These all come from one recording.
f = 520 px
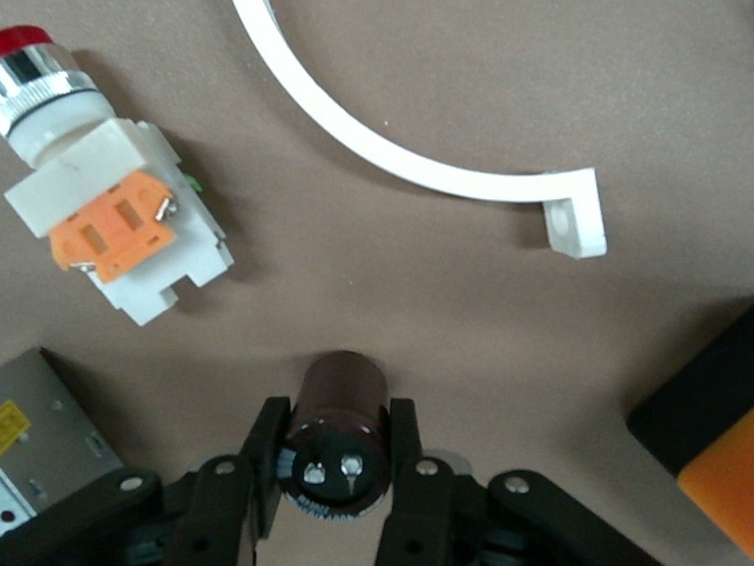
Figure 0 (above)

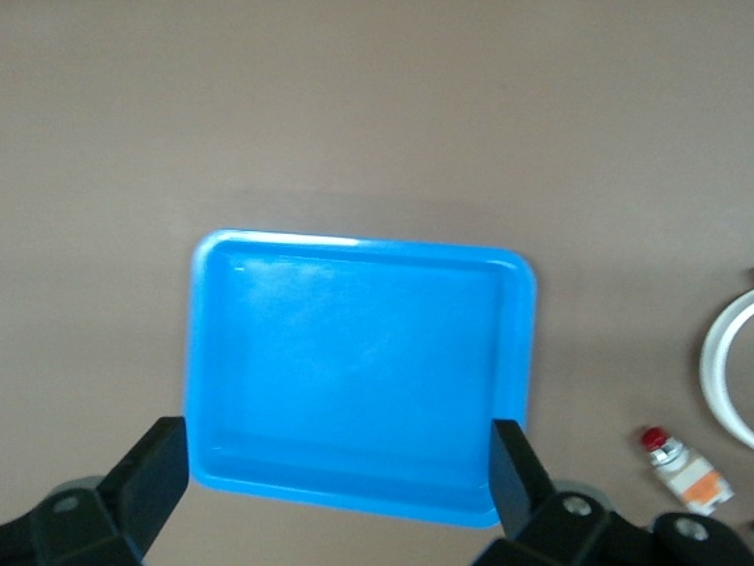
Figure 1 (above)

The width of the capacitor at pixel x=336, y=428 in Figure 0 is 1.0 inches.
